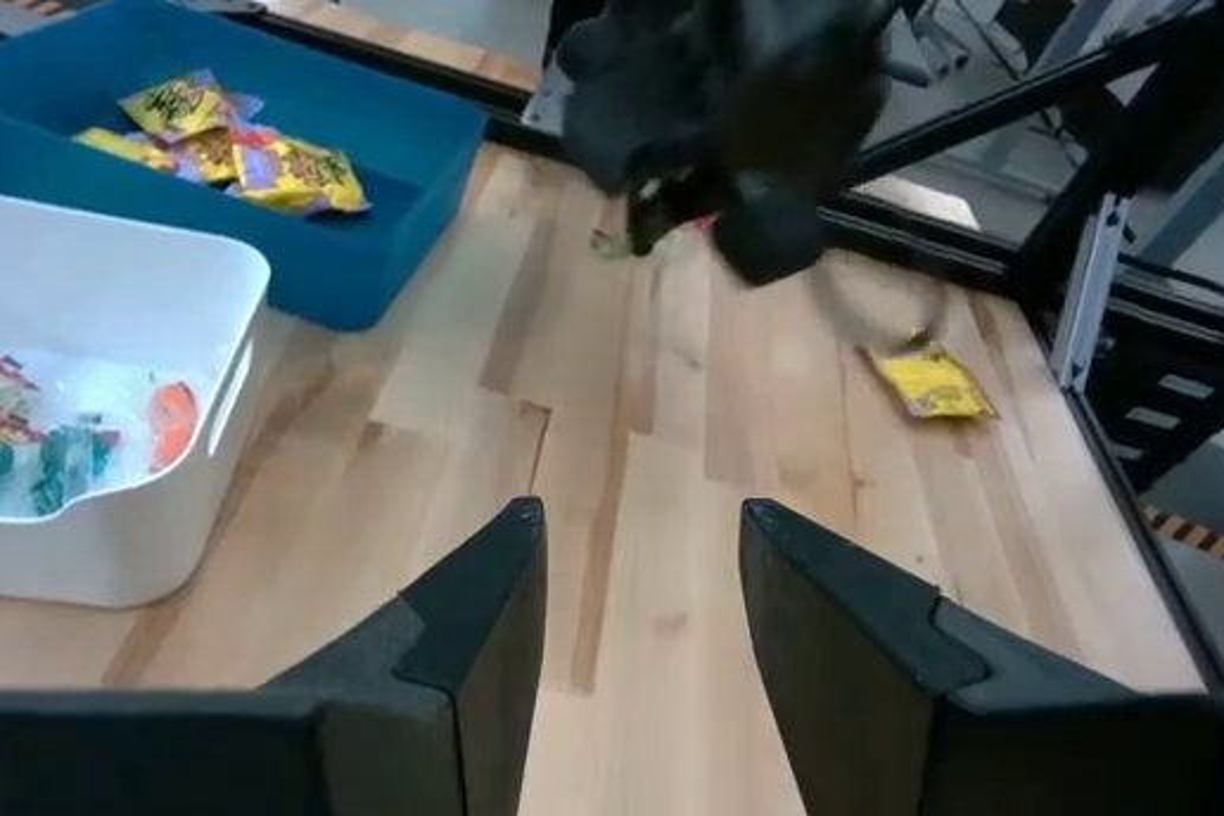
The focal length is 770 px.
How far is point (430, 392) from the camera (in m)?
0.407
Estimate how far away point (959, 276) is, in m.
0.647
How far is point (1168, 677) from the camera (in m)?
0.390
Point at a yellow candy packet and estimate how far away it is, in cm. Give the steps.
Pixel: (176, 107)
Edges: (139, 124), (224, 94)
Apparent span = √((224 − 139)² + (124 − 94)²) = 90 px
Physical span ≈ 5.8 cm
Depth = focal length × physical span / apparent span = 770 × 5.8 / 90 = 49.6 cm
